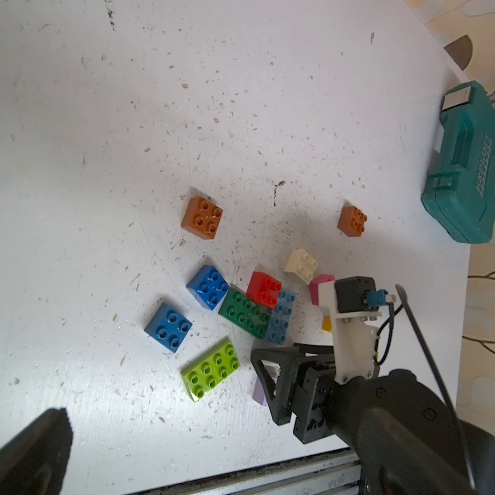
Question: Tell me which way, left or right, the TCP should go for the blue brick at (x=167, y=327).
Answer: Looks like left.

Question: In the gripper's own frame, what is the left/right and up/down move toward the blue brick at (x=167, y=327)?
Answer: The gripper should go 1.8 inches left and 3.8 inches down.

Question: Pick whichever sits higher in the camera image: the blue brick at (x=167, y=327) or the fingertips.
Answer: The blue brick at (x=167, y=327) is higher in the camera image.

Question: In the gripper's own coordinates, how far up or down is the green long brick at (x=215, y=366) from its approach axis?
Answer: Move 6.2 inches down.

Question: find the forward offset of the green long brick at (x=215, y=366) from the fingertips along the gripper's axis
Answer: That'd be 6.9 inches.

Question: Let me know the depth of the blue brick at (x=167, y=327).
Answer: About 11.2 inches from the camera.

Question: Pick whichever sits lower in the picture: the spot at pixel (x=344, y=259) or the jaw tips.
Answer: The jaw tips are lower in the picture.

